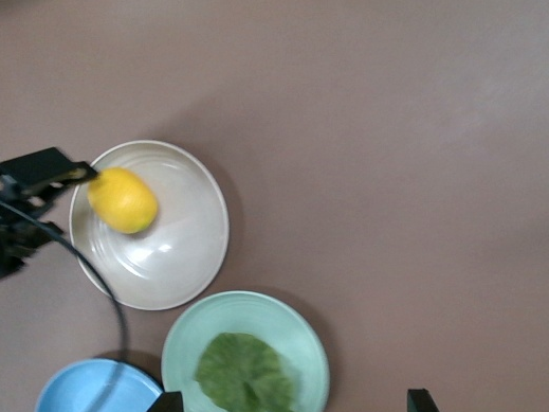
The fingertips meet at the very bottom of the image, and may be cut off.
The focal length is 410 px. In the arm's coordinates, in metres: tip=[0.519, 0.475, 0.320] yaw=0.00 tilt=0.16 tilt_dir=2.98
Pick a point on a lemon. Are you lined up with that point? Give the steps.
Lemon: at (124, 202)
Where the gripper would land: (353, 274)
Offset right in the picture ≈ -0.236 m
Offset up in the picture ≈ 0.085 m
Picture right, in the arm's axes = (cos(yaw), sin(yaw)) = (cos(0.00), sin(0.00)) = (1.000, 0.000)
Picture up, in the arm's axes = (-sin(yaw), cos(yaw)) = (0.000, 1.000)
Move = offset right · picture right + offset up · picture up = -0.236 · (1.000, 0.000) + 0.085 · (0.000, 1.000) = (-0.236, 0.085) m
New position = tip + move = (0.519, 0.475) + (-0.236, 0.085) = (0.283, 0.560) m
Length of the move = √((-0.236)² + 0.085²) = 0.251 m
Lined up (within 0.02 m)? 0.251 ≥ 0.02, so no
